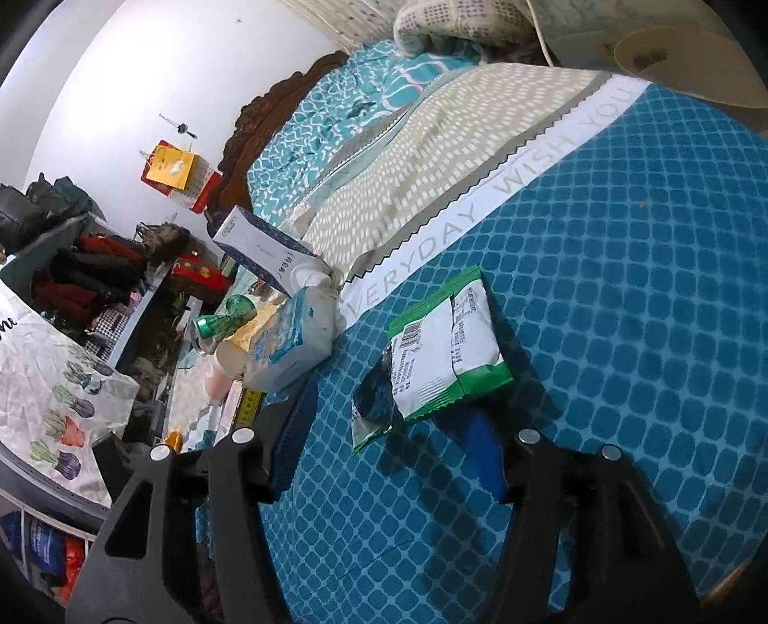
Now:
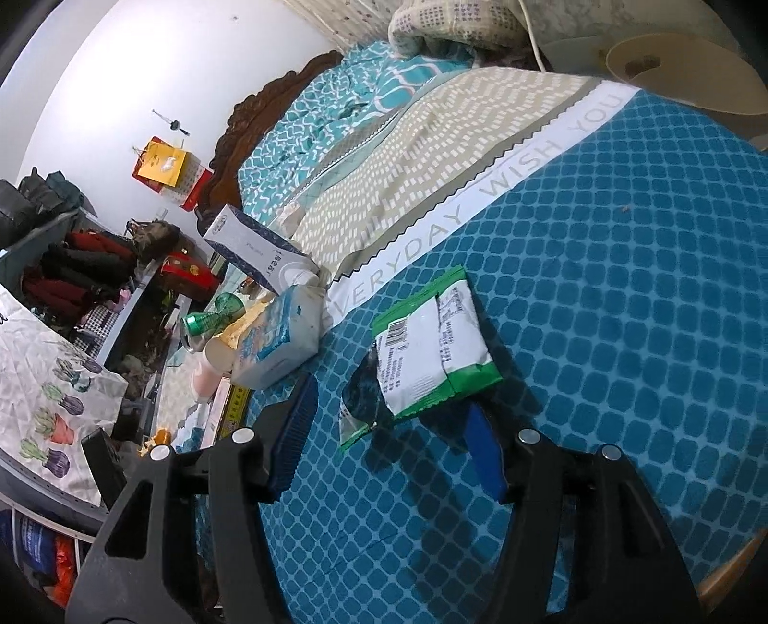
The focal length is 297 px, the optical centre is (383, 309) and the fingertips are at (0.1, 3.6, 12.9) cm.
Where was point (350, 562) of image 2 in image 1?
[364, 568]
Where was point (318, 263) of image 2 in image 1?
[330, 264]
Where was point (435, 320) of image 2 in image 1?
[448, 321]
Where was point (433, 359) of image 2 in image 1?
[444, 360]
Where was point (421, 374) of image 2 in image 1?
[431, 375]
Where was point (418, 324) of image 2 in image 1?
[432, 326]
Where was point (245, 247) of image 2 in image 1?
[255, 249]
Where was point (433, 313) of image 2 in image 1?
[447, 314]
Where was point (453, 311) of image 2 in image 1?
[466, 311]
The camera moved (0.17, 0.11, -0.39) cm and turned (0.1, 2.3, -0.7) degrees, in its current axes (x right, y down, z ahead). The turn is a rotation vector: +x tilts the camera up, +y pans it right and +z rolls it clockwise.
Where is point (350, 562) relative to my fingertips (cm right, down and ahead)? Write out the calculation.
Same point in image 1: (364, 568)
Lens distortion: too large to triangulate
Depth by eye ≈ 11.2 cm
Right of the camera ≈ -1.8 cm
Down from the camera ≈ 13.3 cm
Offset = (right, down, depth) − fingertips = (-1.8, 13.3, 11.2) − (0.1, 3.6, 12.9) = (-1.9, 9.7, -1.7) cm
Between the fingers? no
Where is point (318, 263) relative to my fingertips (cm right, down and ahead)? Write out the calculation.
Same point in image 1: (330, 264)
Lens distortion: small
Without the rotation = (330, 264) rotated by (-0.1, -2.3, 0.7) degrees = (318, 263)
Shift in x = 318 − 318 = 0 px, too small to triangulate
Depth by eye ≈ 32.4 cm
Right of the camera ≈ -7.3 cm
Down from the camera ≈ -5.2 cm
Offset = (right, down, depth) − fingertips = (-7.3, -5.2, 32.4) − (0.1, 3.6, 12.9) = (-7.4, -8.8, 19.5) cm
Between the fingers? no
